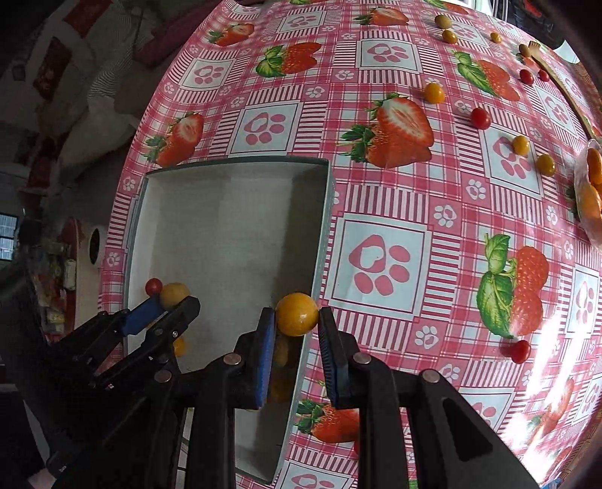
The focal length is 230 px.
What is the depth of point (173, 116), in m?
0.244
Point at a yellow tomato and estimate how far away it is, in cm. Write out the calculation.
Position in the image: (295, 309)
Edges: (296, 292), (296, 336)
Size in pixels = 336 − 292 = 44 px
Physical size ≈ 2.2 cm
Depth = focal length × physical size ÷ size in pixels = 230 × 2.2 ÷ 44 = 11.5 cm
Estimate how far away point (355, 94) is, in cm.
18.3
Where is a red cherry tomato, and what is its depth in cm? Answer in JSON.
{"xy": [153, 286], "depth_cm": 21.3}
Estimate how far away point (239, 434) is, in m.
0.185
